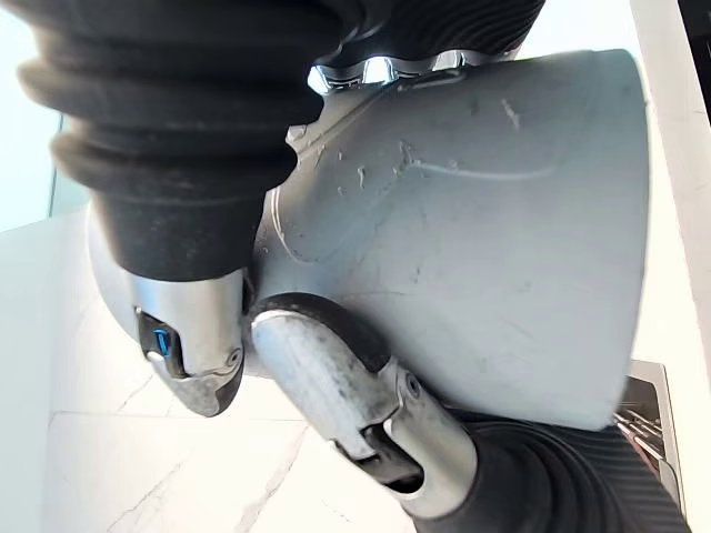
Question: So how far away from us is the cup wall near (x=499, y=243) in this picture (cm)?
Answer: Somewhere near 6.7 cm.

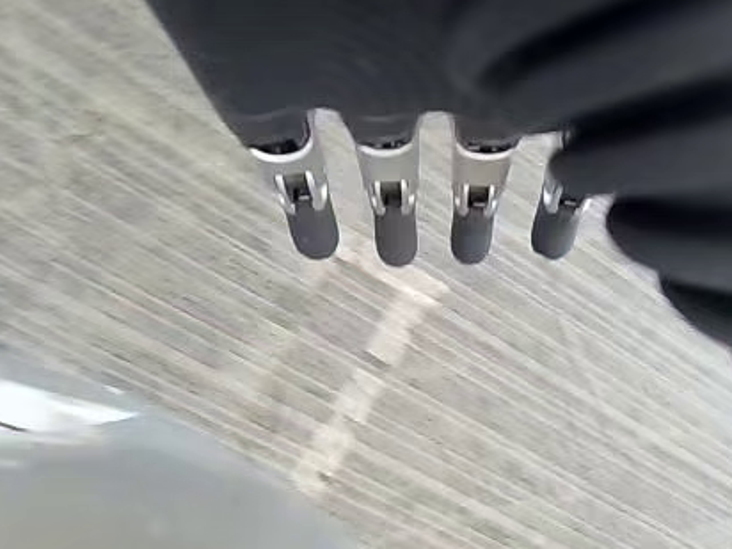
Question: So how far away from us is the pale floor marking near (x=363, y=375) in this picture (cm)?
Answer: Somewhere near 63.4 cm.

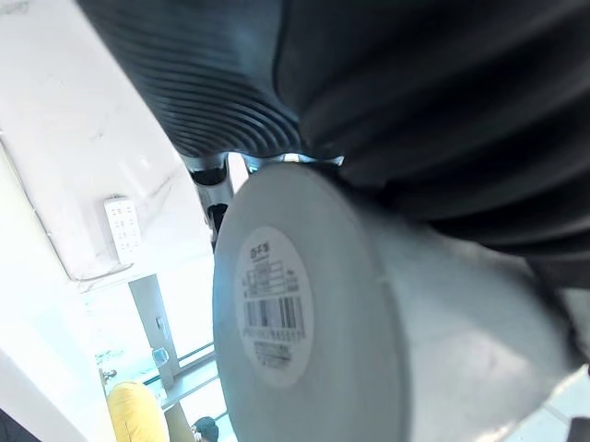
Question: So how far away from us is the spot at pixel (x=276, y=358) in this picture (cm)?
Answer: Somewhere near 7.9 cm.

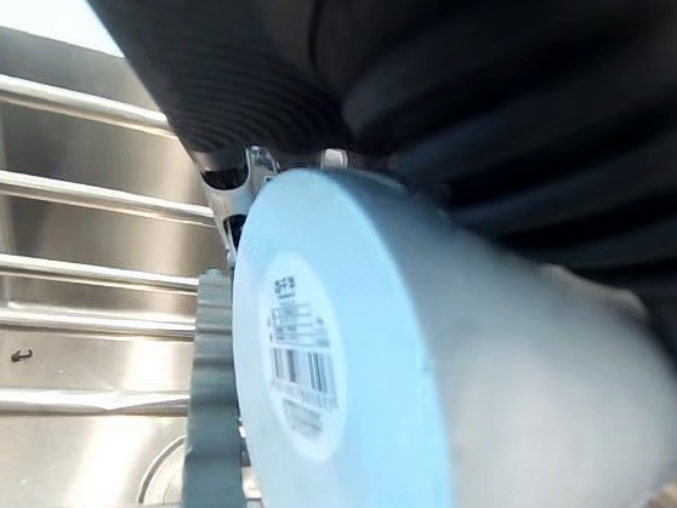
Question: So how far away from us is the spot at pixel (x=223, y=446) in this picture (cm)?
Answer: Somewhere near 8.7 cm.

